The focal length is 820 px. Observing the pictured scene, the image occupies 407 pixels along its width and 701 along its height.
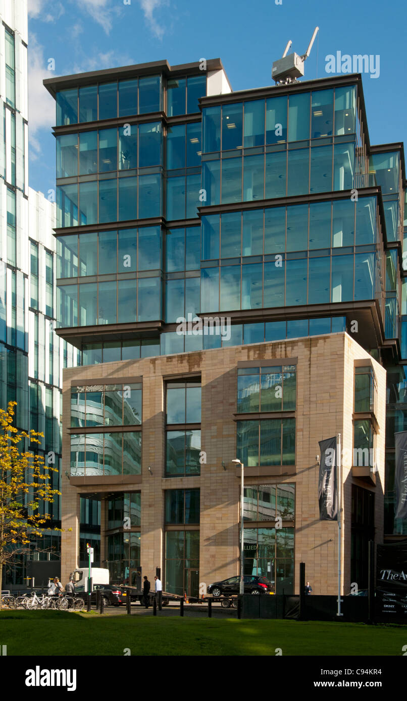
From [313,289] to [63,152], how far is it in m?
22.8

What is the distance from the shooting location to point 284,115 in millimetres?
55719

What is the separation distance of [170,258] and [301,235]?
10583 mm

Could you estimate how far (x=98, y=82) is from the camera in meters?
61.9

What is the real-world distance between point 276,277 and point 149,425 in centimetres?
1314

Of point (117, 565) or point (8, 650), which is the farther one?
point (117, 565)

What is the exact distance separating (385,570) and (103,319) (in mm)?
35234

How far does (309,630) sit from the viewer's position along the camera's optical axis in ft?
76.1

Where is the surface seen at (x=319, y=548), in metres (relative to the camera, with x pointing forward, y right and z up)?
(47.50, 6.71, -11.48)

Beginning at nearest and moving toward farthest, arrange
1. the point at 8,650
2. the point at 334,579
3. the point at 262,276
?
the point at 8,650, the point at 334,579, the point at 262,276

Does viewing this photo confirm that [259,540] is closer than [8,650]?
No

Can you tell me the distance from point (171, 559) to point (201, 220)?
23.4 meters

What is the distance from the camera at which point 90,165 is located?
6116 cm

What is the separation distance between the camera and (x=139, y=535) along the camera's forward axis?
5531 cm

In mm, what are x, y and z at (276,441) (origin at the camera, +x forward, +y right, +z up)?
(50406, 4485, -5572)

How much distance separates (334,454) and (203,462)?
14550mm

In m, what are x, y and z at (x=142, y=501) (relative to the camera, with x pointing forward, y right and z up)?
(55.31, -4.14, -10.17)

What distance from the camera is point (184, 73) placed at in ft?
201

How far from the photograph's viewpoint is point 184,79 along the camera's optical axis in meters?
61.8

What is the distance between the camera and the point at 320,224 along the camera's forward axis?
5431cm

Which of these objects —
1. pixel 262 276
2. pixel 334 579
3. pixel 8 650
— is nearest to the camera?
pixel 8 650

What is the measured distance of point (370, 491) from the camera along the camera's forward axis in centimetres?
5575

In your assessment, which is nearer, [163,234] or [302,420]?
[302,420]
